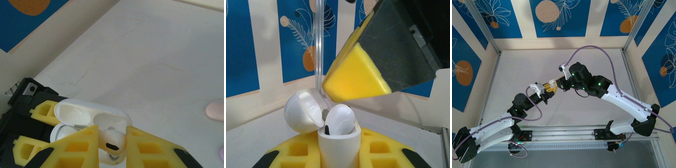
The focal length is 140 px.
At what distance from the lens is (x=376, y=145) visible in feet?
0.224

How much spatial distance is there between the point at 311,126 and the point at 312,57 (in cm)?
86.2

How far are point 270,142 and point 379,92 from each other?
0.521 metres

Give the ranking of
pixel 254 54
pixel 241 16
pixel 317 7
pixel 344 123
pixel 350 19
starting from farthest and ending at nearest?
1. pixel 317 7
2. pixel 350 19
3. pixel 254 54
4. pixel 241 16
5. pixel 344 123

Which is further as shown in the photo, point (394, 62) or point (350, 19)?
point (350, 19)

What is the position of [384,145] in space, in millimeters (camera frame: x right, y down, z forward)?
(22, 30, 67)

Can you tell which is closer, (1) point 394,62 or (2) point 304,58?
(1) point 394,62

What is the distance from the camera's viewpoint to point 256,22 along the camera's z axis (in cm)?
56.2

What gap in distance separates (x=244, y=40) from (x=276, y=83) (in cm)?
23.9

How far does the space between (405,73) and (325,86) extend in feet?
0.163

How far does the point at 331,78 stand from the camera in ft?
0.287

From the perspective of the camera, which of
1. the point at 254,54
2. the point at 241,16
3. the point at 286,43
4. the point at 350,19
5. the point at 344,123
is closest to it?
the point at 344,123

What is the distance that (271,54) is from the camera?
64.4 cm

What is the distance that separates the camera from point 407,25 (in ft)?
0.252

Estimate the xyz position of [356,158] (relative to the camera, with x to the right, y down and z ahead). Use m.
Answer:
(0.008, 0.033, 0.060)

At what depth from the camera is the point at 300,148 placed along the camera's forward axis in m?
0.068

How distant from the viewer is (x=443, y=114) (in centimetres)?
61.2

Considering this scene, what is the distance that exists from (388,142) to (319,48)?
2.861 ft

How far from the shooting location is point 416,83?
0.266 feet

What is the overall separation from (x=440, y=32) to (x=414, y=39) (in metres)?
0.019

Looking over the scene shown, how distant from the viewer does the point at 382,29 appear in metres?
0.074

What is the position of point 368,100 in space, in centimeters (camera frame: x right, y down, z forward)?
(17.5, 10.0, 80.1)

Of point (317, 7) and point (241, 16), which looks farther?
point (317, 7)
